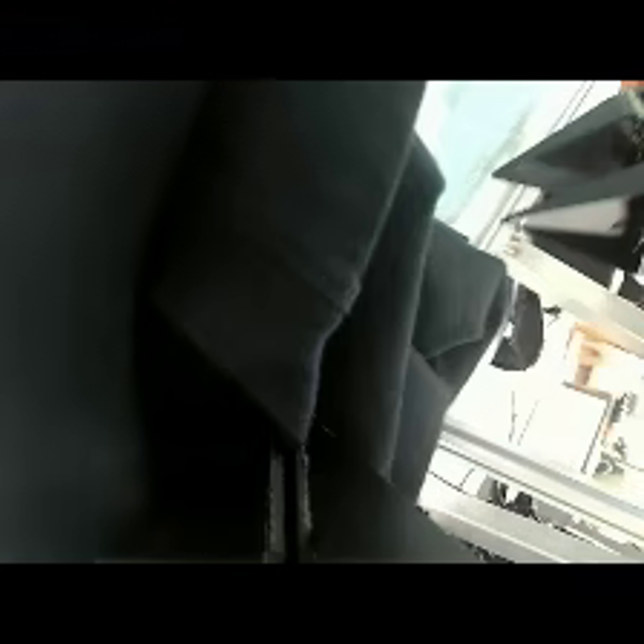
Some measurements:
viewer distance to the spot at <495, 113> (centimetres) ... 45.9
